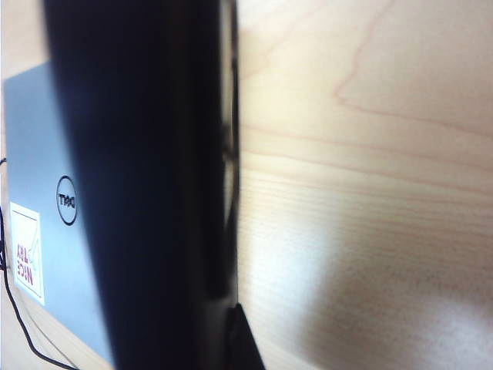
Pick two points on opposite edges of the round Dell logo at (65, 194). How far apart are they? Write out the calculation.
Actual size ≈ 4.1 cm
Opposite edges: (64, 176), (68, 225)
Size in pixels = √((68 - 64)² + (225 - 176)²) = 49 px
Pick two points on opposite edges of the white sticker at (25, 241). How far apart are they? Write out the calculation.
Actual size ≈ 9.3 cm
Opposite edges: (24, 207), (28, 293)
Size in pixels = √((28 - 24)² + (293 - 207)²) = 86 px
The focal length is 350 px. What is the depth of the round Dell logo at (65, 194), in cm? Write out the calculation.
Depth = focal length · actual size / size in pixels = 350 · 4.1 / 49 = 29.3 cm
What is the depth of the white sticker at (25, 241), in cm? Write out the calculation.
Depth = focal length · actual size / size in pixels = 350 · 9.3 / 86 = 37.8 cm
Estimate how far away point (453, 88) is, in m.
0.119
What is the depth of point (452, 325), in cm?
12.2
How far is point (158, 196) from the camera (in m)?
0.208
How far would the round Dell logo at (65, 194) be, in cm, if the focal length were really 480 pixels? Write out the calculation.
Depth = focal length · actual size / size in pixels = 480 · 4.1 / 49 = 40.2 cm
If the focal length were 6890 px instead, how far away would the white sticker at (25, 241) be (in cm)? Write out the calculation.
Depth = focal length · actual size / size in pixels = 6890 · 9.3 / 86 = 745.1 cm
